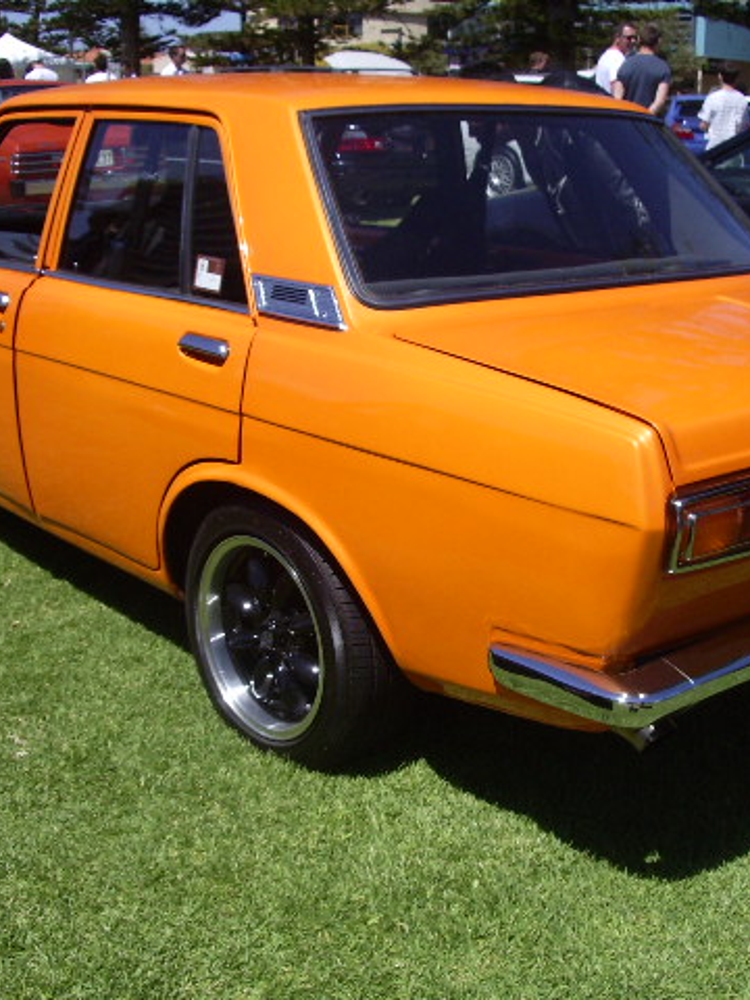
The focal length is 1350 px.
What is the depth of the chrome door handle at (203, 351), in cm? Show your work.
Endpoints: (177, 342), (229, 356)
Actual span ≈ 10.8 cm
Span in the image = sqrt((229 - 177)^2 + (356 - 342)^2) = 54 px
Distance = focal length * actual span / span in the image = 1350 * 10.8 / 54 = 270.0 cm
